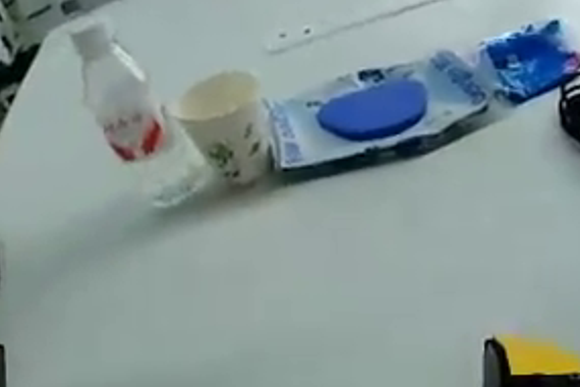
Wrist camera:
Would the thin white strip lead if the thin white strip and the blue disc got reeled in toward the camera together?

no

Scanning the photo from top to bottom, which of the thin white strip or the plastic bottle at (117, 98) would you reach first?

the thin white strip

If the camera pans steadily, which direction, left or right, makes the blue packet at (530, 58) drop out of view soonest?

left

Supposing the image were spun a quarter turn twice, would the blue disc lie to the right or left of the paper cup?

left

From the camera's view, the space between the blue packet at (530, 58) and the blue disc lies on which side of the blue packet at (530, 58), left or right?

left

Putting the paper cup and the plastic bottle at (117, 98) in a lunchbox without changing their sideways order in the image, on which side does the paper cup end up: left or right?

right

